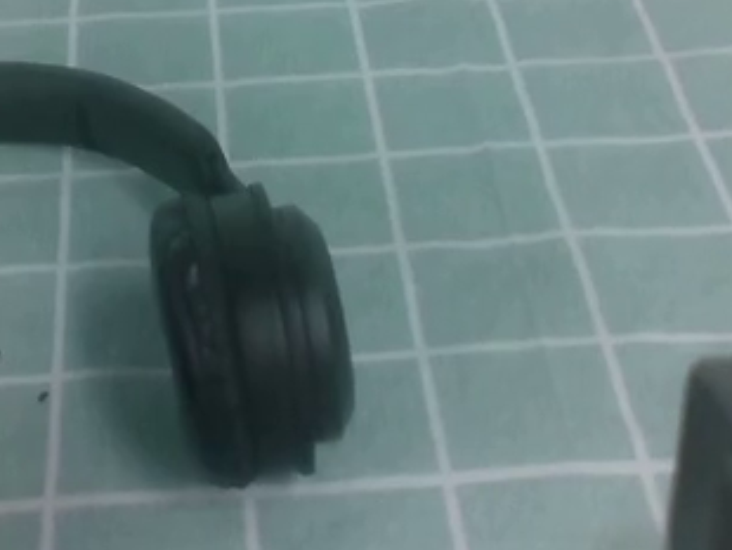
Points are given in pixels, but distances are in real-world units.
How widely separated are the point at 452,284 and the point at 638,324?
51 mm

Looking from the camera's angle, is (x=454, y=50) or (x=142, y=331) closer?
(x=142, y=331)

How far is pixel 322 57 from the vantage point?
48.1cm

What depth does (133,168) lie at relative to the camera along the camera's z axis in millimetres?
436

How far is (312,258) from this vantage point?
330mm

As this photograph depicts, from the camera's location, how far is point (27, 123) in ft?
1.446

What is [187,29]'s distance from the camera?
48.9 centimetres

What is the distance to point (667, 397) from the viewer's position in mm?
381

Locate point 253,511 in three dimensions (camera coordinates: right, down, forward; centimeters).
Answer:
(-2.7, 5.7, 34.9)

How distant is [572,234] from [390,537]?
0.120 m

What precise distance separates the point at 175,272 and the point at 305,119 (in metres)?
0.142

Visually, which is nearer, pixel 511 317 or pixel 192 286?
pixel 192 286

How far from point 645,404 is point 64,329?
0.509 ft

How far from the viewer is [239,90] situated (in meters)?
0.466

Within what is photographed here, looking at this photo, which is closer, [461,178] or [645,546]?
[645,546]

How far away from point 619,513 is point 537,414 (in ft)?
0.110

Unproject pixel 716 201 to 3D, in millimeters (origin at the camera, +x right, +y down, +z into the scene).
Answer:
(103, -22, 436)

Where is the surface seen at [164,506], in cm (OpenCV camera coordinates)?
(-4.9, 5.7, 34.9)

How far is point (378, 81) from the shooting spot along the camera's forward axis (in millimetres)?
472

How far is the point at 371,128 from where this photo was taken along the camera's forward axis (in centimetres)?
45.5

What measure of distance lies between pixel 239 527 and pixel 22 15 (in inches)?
9.10
